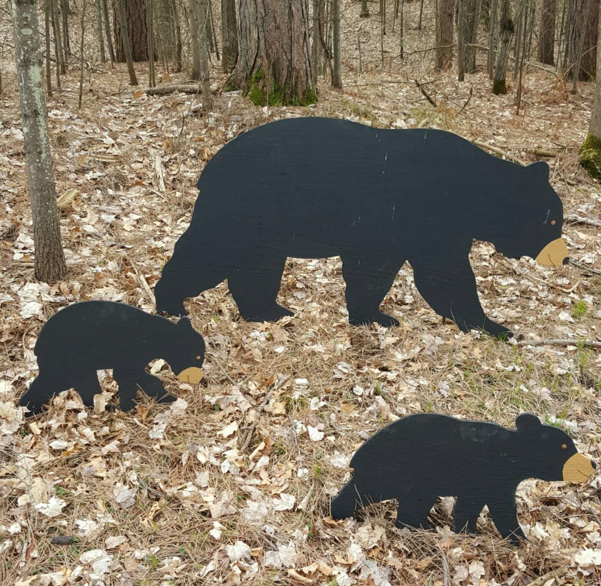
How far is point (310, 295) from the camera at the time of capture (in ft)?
16.6

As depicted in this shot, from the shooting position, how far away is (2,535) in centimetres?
281

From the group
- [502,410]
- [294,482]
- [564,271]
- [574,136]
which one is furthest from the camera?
[574,136]

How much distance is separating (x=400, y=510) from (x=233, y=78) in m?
6.71

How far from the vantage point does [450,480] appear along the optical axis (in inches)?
104

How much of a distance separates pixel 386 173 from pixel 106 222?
321cm

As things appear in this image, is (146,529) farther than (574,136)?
No

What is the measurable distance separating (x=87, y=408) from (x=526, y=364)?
311cm

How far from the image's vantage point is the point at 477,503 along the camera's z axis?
269cm

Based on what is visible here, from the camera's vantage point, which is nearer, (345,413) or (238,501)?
(238,501)

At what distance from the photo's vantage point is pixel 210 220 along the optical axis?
4112 millimetres

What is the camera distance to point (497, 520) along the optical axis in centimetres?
270

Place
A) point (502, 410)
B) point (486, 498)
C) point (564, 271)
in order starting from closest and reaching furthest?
point (486, 498) → point (502, 410) → point (564, 271)

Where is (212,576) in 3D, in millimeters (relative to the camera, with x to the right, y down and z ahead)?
(-422, 1354, 2678)

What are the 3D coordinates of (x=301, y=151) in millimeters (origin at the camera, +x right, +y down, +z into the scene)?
(7, -1010, 3993)

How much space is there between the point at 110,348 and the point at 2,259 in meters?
2.24

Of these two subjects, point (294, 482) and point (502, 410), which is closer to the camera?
point (294, 482)

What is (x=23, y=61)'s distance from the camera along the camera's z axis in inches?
163

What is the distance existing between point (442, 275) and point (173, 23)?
9.11m

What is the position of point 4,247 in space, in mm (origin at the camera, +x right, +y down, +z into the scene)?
(-2734, -418, 5170)

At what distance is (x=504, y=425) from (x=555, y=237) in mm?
1468

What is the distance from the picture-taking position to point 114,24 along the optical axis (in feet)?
39.2

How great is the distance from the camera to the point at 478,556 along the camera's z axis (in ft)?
9.04
